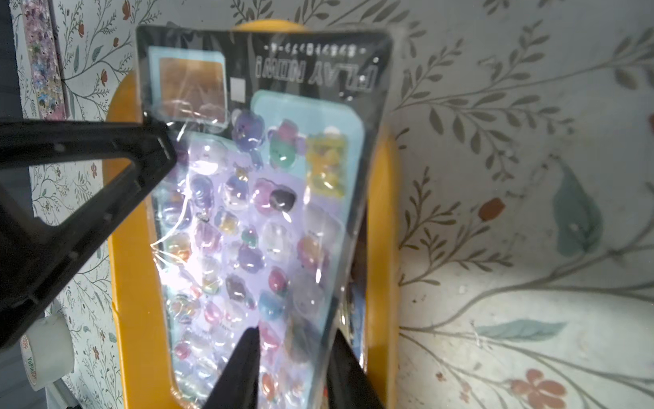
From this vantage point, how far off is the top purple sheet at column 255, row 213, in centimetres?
9.6 cm
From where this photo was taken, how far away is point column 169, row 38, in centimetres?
9.4 cm
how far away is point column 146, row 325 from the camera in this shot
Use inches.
6.5 in
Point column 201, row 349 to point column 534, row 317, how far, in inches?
5.8 in
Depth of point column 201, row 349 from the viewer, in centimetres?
13.2 cm
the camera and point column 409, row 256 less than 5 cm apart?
no
